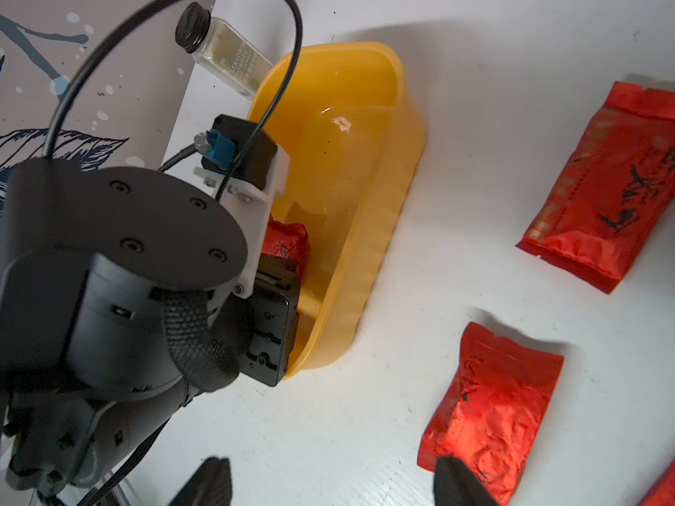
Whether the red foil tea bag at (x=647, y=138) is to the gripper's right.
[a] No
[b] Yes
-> [b]
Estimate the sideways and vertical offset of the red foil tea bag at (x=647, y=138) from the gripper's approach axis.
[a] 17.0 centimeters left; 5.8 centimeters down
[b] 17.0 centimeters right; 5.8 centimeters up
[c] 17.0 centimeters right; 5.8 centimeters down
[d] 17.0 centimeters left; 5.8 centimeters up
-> [b]
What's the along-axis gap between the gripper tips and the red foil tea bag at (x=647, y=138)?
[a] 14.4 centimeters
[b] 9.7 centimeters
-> [a]
